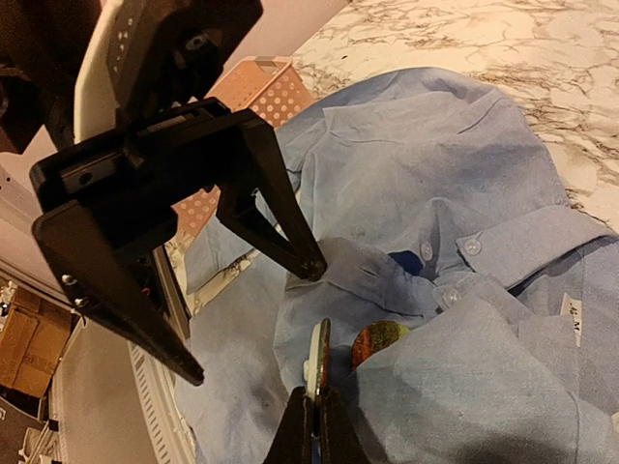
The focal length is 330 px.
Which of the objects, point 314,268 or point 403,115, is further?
point 403,115

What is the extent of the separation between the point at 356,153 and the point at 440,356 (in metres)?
0.248

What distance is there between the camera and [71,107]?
4.99 inches

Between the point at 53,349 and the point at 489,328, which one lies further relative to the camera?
the point at 53,349

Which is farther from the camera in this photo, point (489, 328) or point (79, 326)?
point (79, 326)

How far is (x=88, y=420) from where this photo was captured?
445 mm

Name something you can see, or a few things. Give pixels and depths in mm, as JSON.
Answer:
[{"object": "brooch", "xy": [317, 353], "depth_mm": 96}]

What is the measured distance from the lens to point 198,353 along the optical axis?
1.124 feet

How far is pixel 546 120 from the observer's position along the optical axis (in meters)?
0.242

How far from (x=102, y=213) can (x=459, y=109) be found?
0.313m

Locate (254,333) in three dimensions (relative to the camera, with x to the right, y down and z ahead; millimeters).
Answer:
(-55, 99, 309)

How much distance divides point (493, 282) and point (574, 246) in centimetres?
6.3

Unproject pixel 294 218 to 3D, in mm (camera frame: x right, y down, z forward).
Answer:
(-7, -5, 147)

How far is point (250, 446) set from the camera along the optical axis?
62mm

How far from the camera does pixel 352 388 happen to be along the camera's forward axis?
100mm

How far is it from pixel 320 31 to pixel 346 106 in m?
0.401

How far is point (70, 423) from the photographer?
484 mm

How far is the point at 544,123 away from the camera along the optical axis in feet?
0.796
